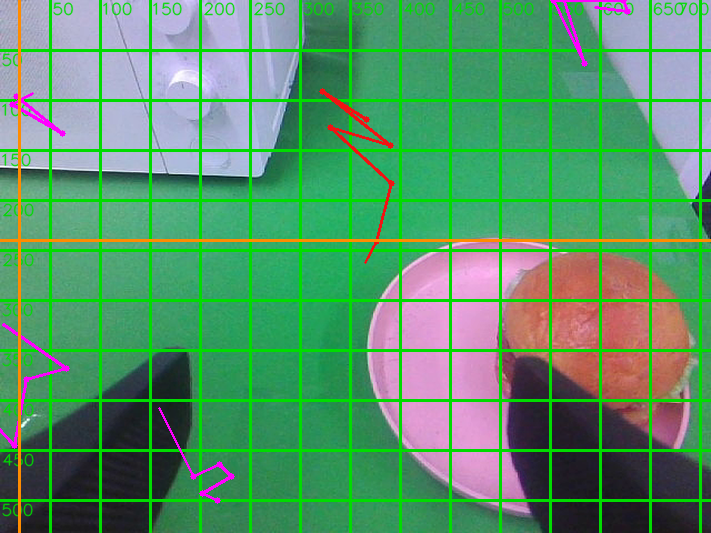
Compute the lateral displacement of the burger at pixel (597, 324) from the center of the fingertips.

12.8 cm right

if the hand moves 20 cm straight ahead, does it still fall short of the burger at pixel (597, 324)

No

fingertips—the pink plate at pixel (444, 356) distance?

29.8 cm

